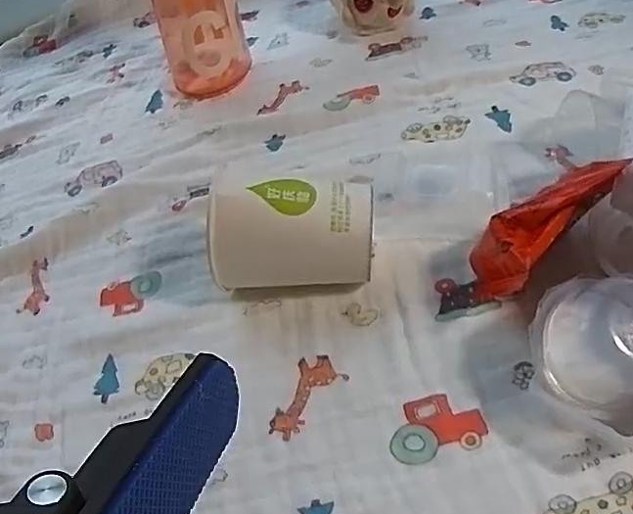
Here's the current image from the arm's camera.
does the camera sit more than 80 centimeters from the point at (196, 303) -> no
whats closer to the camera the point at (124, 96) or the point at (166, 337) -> the point at (166, 337)
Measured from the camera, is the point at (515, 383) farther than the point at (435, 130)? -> no
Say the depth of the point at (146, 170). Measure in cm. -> 44.9 centimeters
